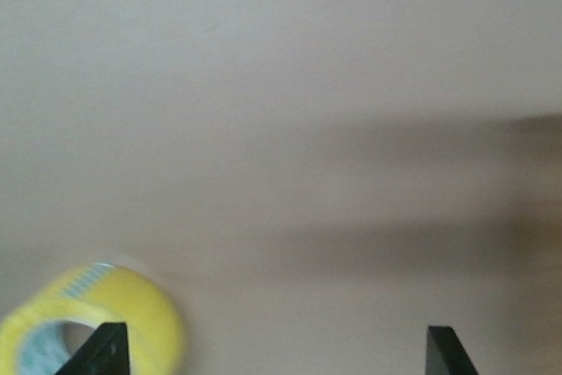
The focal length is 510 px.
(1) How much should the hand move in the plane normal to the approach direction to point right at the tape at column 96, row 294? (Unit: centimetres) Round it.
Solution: 13 to the left, 5 down
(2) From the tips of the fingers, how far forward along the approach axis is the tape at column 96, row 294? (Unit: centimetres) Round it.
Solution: 16
